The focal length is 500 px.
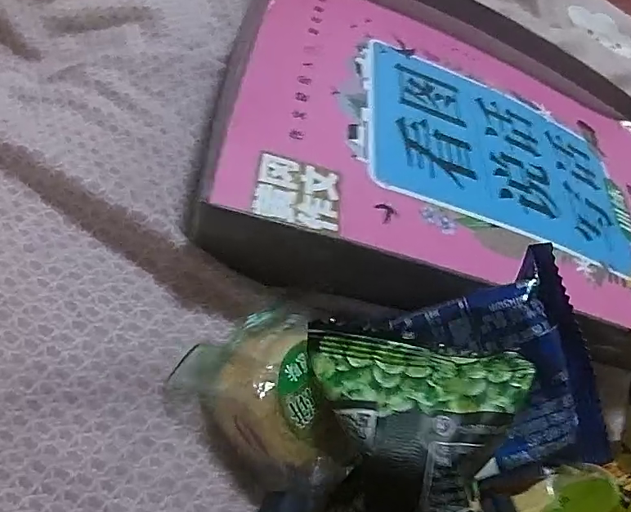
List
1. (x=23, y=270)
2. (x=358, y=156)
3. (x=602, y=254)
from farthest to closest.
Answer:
(x=602, y=254) > (x=358, y=156) > (x=23, y=270)

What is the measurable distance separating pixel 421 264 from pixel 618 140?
0.278 metres

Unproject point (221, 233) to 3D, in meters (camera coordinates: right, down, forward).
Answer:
(-0.024, -0.006, 0.129)

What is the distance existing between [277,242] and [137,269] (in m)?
0.040

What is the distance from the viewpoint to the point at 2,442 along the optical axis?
97mm

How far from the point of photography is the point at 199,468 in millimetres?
114

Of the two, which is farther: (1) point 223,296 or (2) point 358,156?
(2) point 358,156

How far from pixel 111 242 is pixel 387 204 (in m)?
0.102

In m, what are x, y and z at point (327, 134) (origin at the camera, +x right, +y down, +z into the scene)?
(0.004, -0.050, 0.201)

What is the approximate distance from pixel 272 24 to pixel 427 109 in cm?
8.7

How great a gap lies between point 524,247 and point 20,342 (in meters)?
0.192

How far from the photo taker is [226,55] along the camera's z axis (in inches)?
8.03

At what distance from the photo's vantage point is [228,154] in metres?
0.175

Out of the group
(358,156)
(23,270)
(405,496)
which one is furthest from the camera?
(358,156)

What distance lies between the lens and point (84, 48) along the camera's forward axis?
0.622 feet

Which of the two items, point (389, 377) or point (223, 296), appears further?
point (223, 296)

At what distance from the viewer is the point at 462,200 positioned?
0.209 metres

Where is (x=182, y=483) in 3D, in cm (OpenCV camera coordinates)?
(-3.4, 5.3, 11.0)

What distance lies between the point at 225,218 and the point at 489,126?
18.0 centimetres

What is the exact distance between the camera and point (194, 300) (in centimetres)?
13.6

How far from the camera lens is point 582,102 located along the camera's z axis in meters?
0.325

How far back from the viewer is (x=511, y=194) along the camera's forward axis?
0.738ft

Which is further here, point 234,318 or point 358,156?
point 358,156
